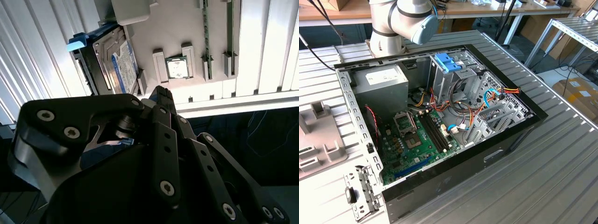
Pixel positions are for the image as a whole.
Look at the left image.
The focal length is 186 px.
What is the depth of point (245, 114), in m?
1.304
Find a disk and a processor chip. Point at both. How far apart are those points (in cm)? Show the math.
Disk: at (117, 63), depth ≈ 21.6 cm
Processor chip: at (177, 67), depth ≈ 31.0 cm
Gap in the image plane ≈ 8.7 cm
Depth gap = 31.0 - 21.6 = 9.4 cm
Total distance = √(gap in the image plane² + depth gap²) = √(8.7² + 9.4²) = 12.8 cm
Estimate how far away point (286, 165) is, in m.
1.554
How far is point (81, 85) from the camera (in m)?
0.359
